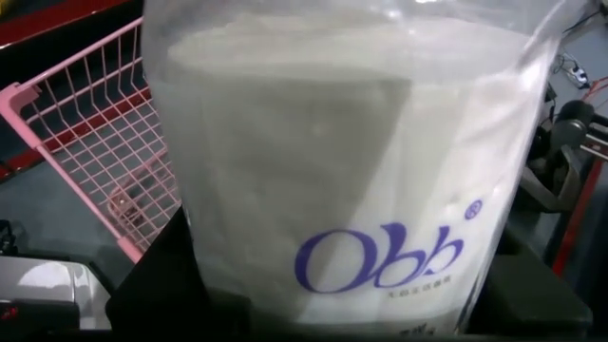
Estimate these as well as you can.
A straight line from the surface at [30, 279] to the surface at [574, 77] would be 3.07m long.
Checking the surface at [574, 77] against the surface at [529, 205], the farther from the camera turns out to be the surface at [574, 77].
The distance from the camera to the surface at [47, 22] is 0.64m.
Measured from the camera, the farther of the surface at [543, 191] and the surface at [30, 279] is the surface at [543, 191].
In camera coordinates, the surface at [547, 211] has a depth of 1.38m.
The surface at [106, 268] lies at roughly 0.96m from the camera.
